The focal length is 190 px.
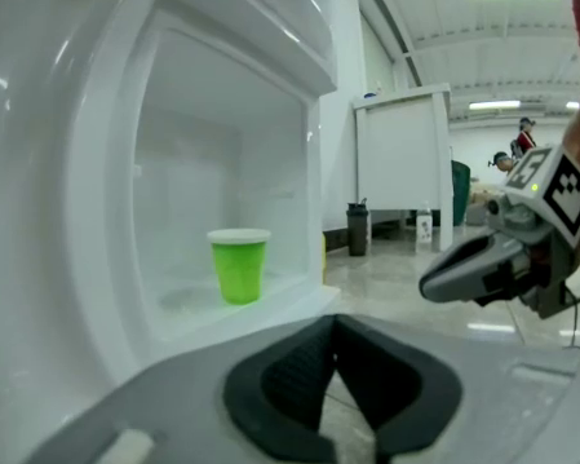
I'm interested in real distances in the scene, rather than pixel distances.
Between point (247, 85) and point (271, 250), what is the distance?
0.271 meters

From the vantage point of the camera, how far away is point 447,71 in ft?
7.936

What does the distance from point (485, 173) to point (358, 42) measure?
17.217 ft

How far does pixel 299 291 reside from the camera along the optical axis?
0.980 ft

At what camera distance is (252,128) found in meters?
0.361

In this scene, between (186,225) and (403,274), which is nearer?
(186,225)

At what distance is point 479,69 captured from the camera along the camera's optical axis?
1987 mm

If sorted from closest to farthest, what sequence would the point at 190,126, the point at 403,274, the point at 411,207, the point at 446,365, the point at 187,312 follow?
1. the point at 446,365
2. the point at 187,312
3. the point at 190,126
4. the point at 403,274
5. the point at 411,207

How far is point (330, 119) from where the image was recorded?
2.688 feet

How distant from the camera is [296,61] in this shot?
0.218 metres

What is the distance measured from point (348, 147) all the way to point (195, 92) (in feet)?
2.806

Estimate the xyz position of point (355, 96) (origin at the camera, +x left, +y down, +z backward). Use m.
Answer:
(-0.377, -0.842, -0.989)

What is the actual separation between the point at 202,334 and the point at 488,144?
6676mm

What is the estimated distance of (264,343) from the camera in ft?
0.253

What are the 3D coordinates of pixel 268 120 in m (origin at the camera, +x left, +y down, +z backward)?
(0.047, -0.205, -0.334)

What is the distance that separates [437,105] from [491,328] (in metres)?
0.965

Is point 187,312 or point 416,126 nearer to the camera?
point 187,312

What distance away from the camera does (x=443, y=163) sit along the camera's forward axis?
0.666 metres

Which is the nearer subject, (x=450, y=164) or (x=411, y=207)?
(x=450, y=164)

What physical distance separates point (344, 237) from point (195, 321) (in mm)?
836

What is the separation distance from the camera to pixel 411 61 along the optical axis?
2.380m

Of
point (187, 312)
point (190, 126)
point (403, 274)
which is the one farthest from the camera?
point (403, 274)

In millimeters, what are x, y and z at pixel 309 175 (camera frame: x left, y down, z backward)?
(-29, -91, -300)
